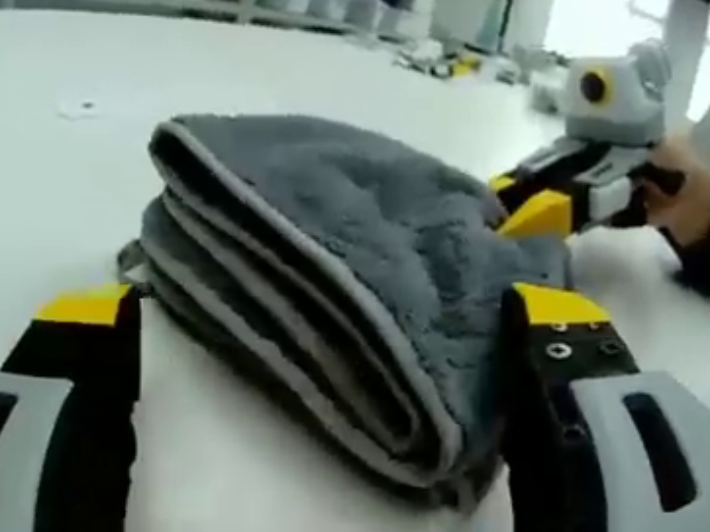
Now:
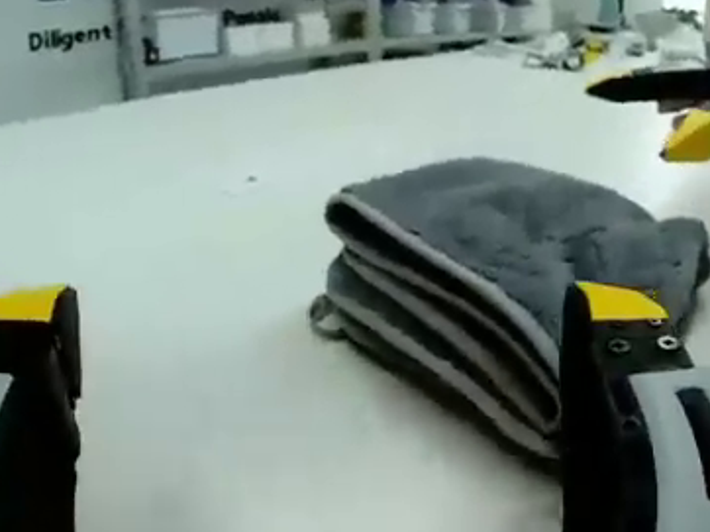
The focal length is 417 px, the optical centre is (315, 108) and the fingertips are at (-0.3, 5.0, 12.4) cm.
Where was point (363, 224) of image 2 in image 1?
[191, 163]
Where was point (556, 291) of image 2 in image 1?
[412, 284]
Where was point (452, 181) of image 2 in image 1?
[300, 136]
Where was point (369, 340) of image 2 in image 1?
[180, 302]
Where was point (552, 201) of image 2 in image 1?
[410, 181]
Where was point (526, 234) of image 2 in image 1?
[379, 210]
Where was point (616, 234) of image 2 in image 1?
[478, 233]
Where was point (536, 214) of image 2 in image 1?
[391, 192]
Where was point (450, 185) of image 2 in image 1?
[298, 140]
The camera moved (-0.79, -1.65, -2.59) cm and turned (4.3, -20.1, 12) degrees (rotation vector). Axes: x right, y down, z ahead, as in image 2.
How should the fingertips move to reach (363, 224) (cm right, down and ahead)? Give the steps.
Match in image 1: (191, 163)
Lens distortion: too large to triangulate
Estimated depth ≈ 20.4 cm
Right of the camera ≈ 2.5 cm
Down from the camera ≈ 5.9 cm
Offset = (right, down, depth) - fingertips = (2.5, 5.9, 20.4) - (-0.3, 5.0, 12.4) = (2.8, 0.9, 8.0) cm
Would the fingertips close on that exact spot? no
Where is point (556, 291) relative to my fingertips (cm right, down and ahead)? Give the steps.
Match in image 1: (412, 284)
Lens distortion: too large to triangulate
Estimated depth ≈ 13.2 cm
Right of the camera ≈ 9.4 cm
Down from the camera ≈ 7.2 cm
Offset = (right, down, depth) - fingertips = (9.4, 7.2, 13.2) - (-0.3, 5.0, 12.4) = (9.7, 2.2, 0.8) cm
Would the fingertips close on that exact spot? no
